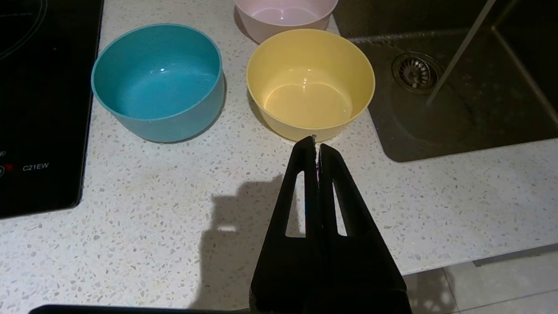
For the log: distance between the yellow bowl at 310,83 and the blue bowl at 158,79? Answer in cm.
Roughly 16.8 cm.
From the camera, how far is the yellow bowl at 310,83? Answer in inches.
It's about 13.4 in away.
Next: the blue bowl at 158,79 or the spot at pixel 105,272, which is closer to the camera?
The spot at pixel 105,272 is closest.
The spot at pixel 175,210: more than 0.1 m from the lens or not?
Yes
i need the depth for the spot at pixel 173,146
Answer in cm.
30.8 cm, roughly.
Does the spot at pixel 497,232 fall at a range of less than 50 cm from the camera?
Yes
